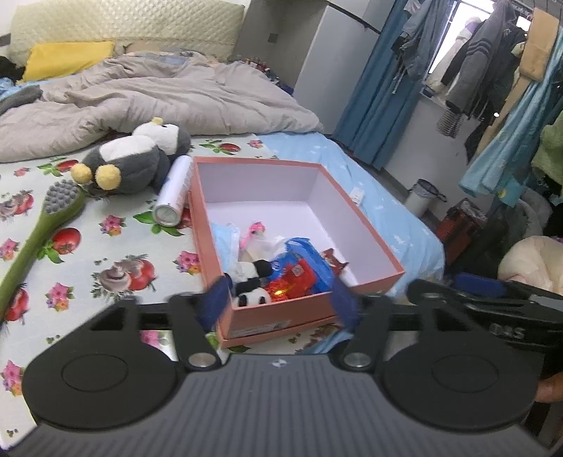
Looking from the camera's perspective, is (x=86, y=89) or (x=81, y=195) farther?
(x=86, y=89)

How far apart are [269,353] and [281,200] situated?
389 millimetres

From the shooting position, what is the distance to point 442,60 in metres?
1.264

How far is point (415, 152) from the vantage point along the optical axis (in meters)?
2.175

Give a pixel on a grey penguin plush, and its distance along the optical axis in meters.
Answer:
(130, 165), 0.444 meters

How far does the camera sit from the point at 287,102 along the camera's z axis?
114.3cm

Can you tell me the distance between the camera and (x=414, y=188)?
6.732 ft

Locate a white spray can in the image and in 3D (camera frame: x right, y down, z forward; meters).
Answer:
(174,193), at (-0.212, -0.054, 0.495)

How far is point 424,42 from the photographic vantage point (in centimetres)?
107.3

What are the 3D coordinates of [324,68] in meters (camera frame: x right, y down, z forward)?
(0.370, -1.290, 1.935)

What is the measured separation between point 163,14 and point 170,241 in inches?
71.20

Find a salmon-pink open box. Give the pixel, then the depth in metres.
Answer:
(359,214), 0.518 metres

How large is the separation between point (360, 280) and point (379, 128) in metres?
2.127

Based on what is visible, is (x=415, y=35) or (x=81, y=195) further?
(x=415, y=35)

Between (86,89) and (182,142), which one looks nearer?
(182,142)

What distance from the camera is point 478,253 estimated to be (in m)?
1.296

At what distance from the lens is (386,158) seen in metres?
2.385

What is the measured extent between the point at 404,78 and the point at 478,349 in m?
2.383

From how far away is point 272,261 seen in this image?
1.510 feet

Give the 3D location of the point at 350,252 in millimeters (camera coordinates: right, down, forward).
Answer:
(149, 67, 545)

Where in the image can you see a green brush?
(46,225)
